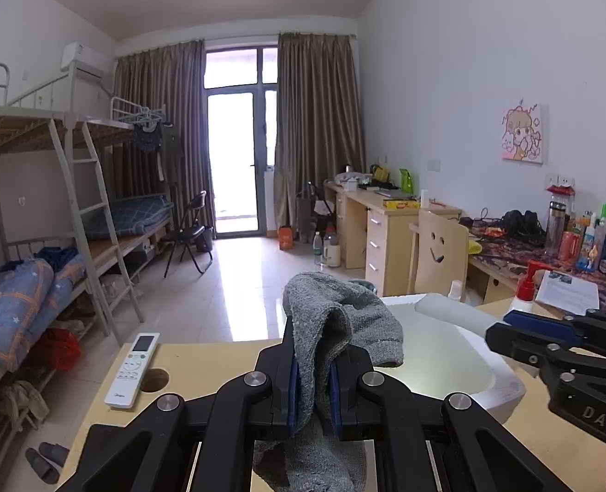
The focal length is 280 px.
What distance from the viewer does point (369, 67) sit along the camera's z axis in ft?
9.47

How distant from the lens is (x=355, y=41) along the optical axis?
10.080 feet

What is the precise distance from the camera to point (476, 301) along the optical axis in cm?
88.9

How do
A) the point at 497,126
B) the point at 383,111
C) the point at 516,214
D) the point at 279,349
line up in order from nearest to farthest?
1. the point at 279,349
2. the point at 516,214
3. the point at 497,126
4. the point at 383,111

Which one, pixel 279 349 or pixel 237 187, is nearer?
pixel 279 349

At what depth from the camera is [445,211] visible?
1.61 metres

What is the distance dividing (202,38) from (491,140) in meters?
3.55

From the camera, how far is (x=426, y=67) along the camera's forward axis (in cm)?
178.1

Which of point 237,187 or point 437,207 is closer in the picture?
point 437,207

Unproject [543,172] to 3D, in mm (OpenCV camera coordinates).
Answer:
(1123, -353, 941)

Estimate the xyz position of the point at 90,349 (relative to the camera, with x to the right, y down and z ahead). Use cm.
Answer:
(-140.1, 67.0, 138.1)

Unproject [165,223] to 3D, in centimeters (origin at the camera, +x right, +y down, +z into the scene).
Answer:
(-161.9, -26.6, 306.6)

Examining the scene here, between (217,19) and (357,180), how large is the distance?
113.64 inches

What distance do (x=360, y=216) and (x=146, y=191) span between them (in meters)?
2.71

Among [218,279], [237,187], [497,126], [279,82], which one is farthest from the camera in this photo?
[237,187]

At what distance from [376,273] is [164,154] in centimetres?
259.7

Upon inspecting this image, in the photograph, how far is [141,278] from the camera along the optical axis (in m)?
2.51

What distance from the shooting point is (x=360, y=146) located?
11.266 feet

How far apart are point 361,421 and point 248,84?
3924 millimetres

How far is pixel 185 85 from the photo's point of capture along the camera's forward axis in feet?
9.68

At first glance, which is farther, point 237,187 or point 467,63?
point 237,187

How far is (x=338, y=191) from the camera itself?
2.73 m

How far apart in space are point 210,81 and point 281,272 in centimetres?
268.7
